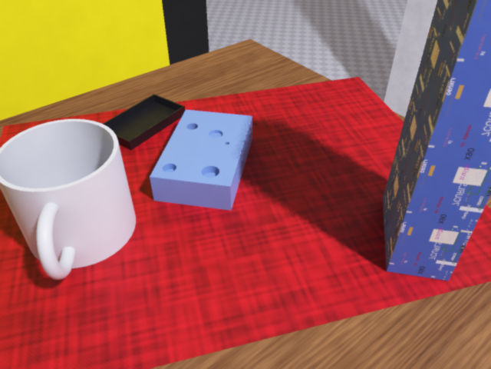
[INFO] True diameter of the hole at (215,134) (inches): 0.5 in
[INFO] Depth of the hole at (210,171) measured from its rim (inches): 0.3 in
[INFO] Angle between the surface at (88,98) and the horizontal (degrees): 0°
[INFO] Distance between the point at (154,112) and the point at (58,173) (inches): 6.3 in
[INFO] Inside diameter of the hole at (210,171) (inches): 0.6 in
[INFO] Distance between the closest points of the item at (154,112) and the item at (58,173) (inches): 2.6 in
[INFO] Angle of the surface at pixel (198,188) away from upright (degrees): 0°
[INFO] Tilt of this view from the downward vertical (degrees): 49°
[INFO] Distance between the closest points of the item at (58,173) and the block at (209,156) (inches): 0.8 in
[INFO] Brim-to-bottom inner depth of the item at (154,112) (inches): 0.4 in
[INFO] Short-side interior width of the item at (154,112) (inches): 1.8 in
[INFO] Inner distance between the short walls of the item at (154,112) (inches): 3.2 in
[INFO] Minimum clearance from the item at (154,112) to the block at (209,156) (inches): 1.0 in
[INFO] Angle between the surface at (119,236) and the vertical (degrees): 0°
